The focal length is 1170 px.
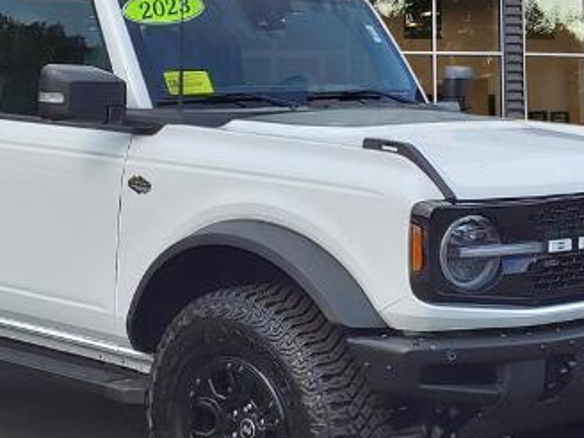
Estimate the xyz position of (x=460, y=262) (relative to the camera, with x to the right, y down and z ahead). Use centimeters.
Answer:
(49, 13, 345)

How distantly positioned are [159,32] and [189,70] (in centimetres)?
21

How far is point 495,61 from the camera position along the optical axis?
867 inches

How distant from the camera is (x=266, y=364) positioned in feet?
12.1

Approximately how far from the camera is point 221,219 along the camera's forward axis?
3.89 metres

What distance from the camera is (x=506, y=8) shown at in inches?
854

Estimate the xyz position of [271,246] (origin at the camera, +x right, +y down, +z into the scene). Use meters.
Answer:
(-0.06, 0.09, 3.66)

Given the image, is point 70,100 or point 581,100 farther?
point 581,100

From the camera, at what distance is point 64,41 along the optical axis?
464 centimetres

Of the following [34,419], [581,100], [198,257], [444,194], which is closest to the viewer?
[444,194]

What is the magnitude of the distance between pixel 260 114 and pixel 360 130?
0.50 m

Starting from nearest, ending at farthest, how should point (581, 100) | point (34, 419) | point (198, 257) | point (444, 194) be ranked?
point (444, 194) → point (198, 257) → point (34, 419) → point (581, 100)

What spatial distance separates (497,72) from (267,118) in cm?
1847

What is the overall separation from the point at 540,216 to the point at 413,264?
0.45 metres

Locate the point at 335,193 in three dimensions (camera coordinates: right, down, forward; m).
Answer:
(0.13, -0.08, 3.59)

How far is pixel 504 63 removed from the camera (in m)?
21.9

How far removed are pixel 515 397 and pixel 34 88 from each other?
2334mm

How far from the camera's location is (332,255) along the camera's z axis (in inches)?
143

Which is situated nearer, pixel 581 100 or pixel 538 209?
pixel 538 209

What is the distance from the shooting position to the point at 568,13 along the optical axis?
22218 millimetres

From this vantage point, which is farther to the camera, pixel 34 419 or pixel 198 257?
pixel 34 419

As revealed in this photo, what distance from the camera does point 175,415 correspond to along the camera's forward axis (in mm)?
3946

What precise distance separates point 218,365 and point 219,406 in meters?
0.14
